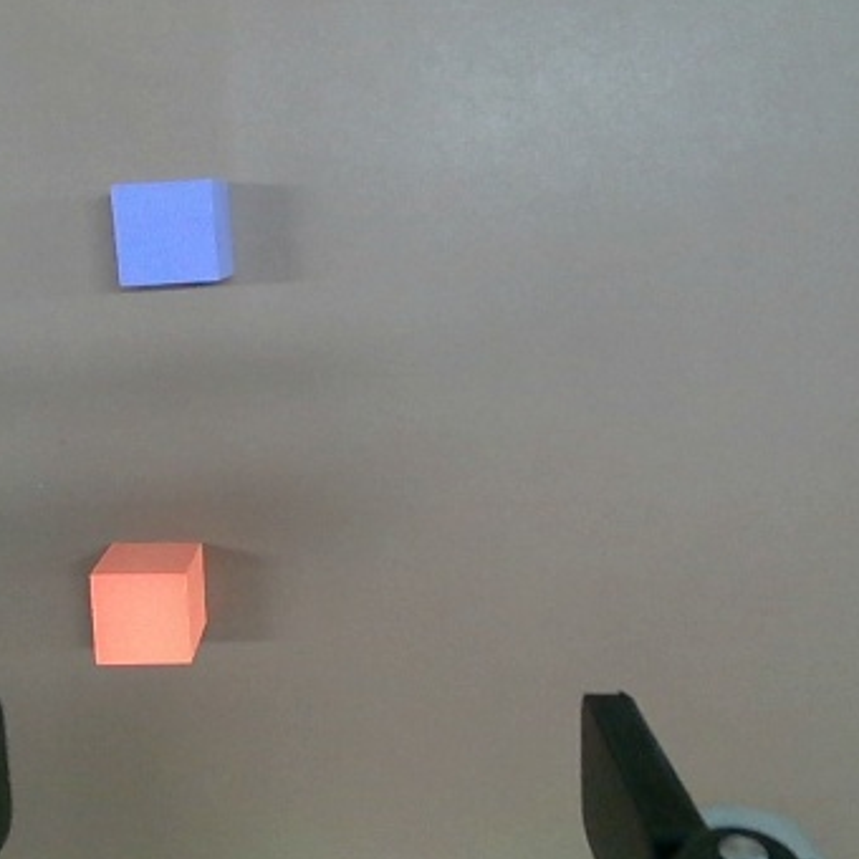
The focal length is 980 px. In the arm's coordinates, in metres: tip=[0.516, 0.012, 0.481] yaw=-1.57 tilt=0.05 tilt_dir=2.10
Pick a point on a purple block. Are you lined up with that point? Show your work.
Purple block: at (170, 236)
Spot straight below the gripper: (369, 344)
Error right in the image ≈ -0.115 m
Error up in the image ≈ 0.073 m
Image right, in the arm's axes = (cos(yaw), sin(yaw)) = (cos(-1.57), sin(-1.57)) = (0.001, -1.000)
Image up, in the arm's axes = (-sin(yaw), cos(yaw)) = (1.000, 0.001)
Move = error right * image right + error up * image up = -0.115 * (0.001, -1.000) + 0.073 * (1.000, 0.001) = (0.073, 0.115) m
Goal = tip + move = (0.516, 0.012) + (0.073, 0.115) = (0.589, 0.127) m
Length of the move = sqrt(0.073^2 + 0.115^2) = 0.136 m
Lined up (within 0.02 m)? 0.136 >= 0.02, so no
